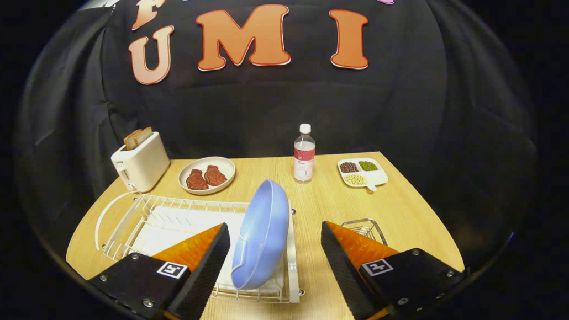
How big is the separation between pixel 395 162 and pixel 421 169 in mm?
171

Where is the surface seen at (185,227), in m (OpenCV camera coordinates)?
(-0.232, 0.190, 0.358)

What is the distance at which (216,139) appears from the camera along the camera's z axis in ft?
2.337

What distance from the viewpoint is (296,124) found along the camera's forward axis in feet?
2.225

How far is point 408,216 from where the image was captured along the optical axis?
372mm

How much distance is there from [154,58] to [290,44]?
55.8 centimetres

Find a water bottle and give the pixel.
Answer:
[305, 155]

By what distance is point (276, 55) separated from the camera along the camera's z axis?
51.9 cm

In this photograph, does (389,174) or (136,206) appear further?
(389,174)

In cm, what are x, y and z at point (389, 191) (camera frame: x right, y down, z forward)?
(31.6, 11.2, 47.0)

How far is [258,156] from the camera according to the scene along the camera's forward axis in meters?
0.756

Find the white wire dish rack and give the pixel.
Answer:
(158, 217)

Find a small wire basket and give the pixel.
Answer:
(364, 229)

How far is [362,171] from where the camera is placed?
0.552m

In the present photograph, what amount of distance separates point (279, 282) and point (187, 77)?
770mm

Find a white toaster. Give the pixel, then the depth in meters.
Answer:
(141,163), 0.426 meters

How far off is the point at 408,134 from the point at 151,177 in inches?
40.74

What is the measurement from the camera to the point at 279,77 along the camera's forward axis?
570 millimetres

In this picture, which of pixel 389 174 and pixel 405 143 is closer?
pixel 389 174

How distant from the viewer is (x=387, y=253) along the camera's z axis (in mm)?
82

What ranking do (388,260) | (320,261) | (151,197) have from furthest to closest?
1. (151,197)
2. (320,261)
3. (388,260)

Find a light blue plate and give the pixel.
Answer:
(261, 233)
